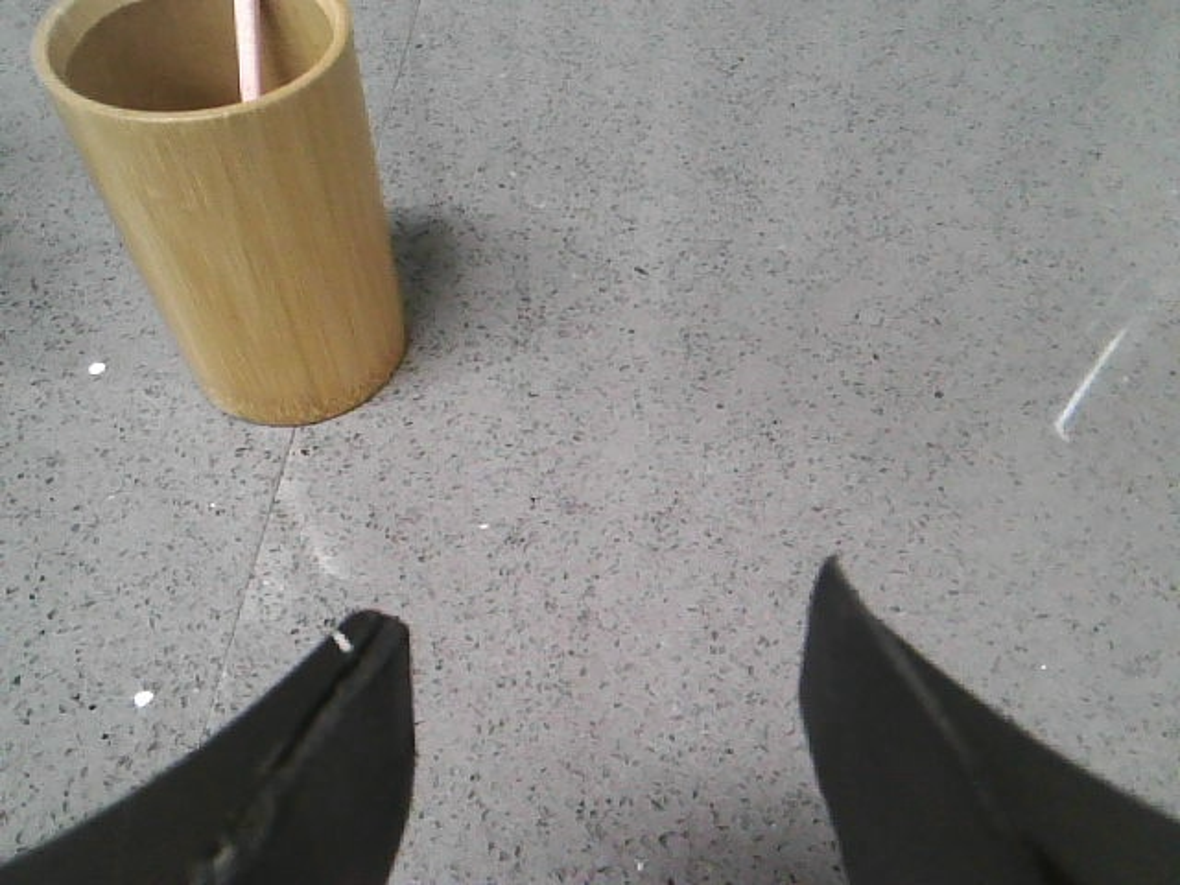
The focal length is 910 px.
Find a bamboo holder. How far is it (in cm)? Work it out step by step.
Position in the image: (247, 211)
Endpoints: (118, 224), (376, 177)
Size in the image = √((376 − 118)² + (224 − 177)²) = 262 px
Physical size ≈ 7.4 cm
Distance = focal length × physical size ÷ size in the image = 910 × 7.4 ÷ 262 = 25.7 cm
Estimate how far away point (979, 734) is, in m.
0.080
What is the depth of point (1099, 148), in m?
0.436
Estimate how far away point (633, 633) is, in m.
0.287
